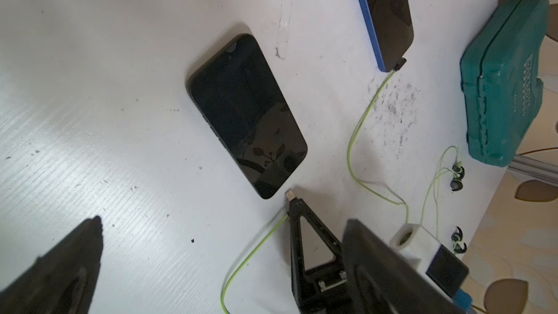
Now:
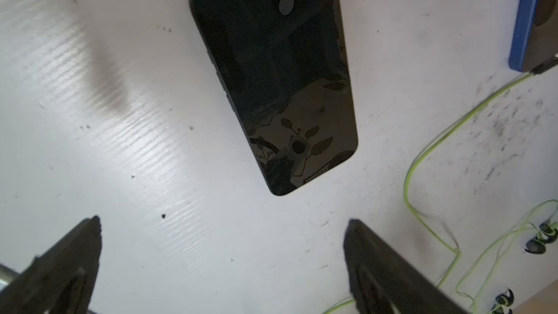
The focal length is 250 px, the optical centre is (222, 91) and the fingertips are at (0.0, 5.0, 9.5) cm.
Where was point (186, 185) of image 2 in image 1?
[204, 212]
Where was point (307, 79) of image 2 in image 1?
[262, 111]
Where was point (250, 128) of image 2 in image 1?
[238, 157]
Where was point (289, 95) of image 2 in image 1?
[254, 126]
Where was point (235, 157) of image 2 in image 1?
[233, 180]
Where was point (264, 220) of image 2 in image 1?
[263, 222]
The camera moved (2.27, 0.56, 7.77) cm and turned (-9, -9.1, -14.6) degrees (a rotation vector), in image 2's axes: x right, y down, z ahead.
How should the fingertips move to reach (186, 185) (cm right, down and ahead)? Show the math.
In image 1: (204, 212)
Lens distortion: small, but non-square pixels can throw off triangulation
Estimated depth ≈ 15.9 cm
Right of the camera ≈ -2.3 cm
Down from the camera ≈ 5.6 cm
Offset = (right, down, depth) − fingertips = (-2.3, 5.6, 15.9) − (0.0, 5.0, 9.5) = (-2.3, 0.6, 6.4) cm
Is that point where the fingertips would close? no
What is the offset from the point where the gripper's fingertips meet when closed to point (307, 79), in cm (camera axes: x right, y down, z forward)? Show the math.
In image 1: (262, 111)
Lens distortion: small, but non-square pixels can throw off triangulation
Estimated depth ≈ 14.4 cm
Right of the camera = (x − centre x) × depth ÷ focal length = (307 − 222) × 14.4 ÷ 250 = 4.9 cm
Down from the camera = (y − centre y) × depth ÷ focal length = (79 − 91) × 14.4 ÷ 250 = -0.7 cm
Offset = (right, down, depth) − fingertips = (4.9, -0.7, 14.4) − (0.0, 5.0, 9.5) = (4.9, -5.7, 4.9) cm
Is that point where the fingertips would close? no
